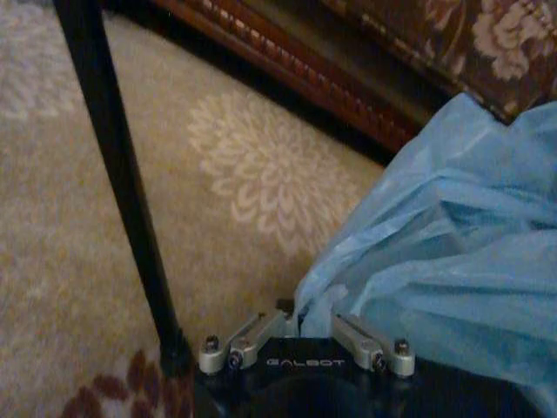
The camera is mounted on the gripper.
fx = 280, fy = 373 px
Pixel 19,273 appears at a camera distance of 29.1cm.
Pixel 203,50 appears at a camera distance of 80.3cm.
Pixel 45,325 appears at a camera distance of 27.6cm.
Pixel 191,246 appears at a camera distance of 42.7cm.
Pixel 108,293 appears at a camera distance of 32.1cm.
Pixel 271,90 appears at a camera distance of 87.7cm.
